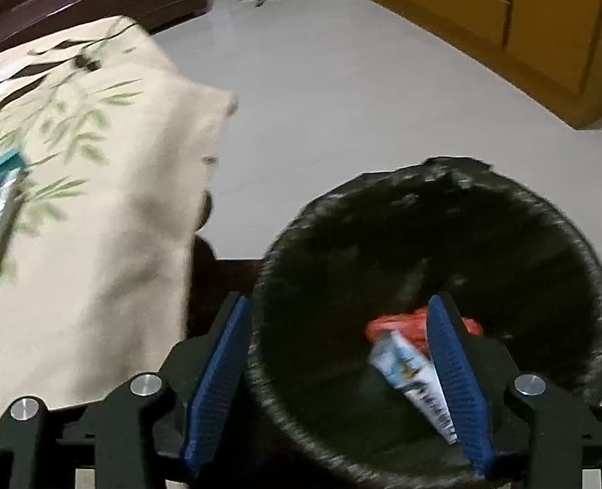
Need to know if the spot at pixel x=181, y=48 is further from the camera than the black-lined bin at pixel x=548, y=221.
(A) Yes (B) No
A

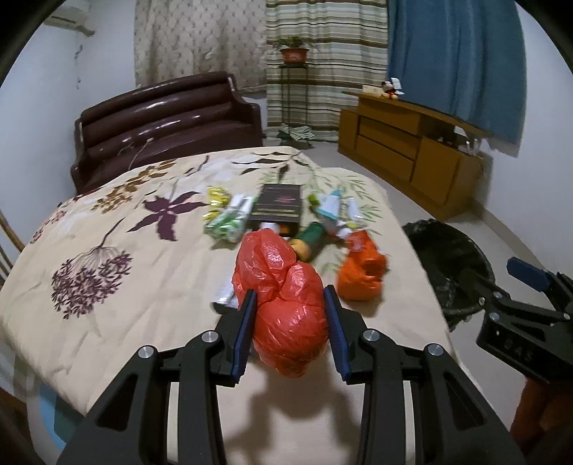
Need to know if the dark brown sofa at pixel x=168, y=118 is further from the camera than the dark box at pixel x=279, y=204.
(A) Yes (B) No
A

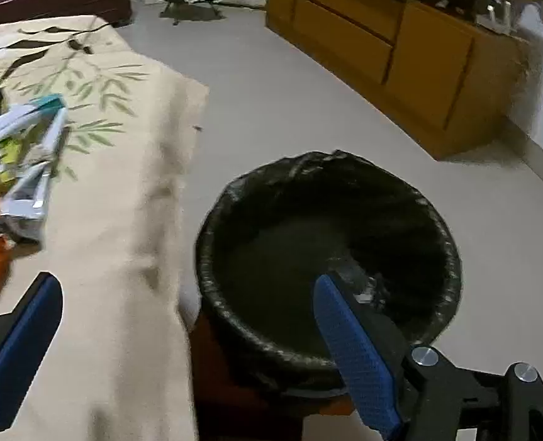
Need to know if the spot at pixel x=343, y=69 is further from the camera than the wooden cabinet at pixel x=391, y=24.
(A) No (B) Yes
B

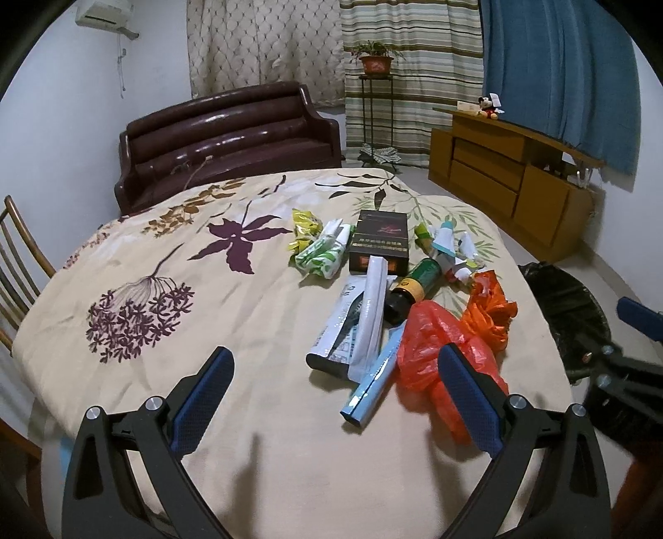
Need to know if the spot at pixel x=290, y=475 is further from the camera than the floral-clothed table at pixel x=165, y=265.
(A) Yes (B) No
B

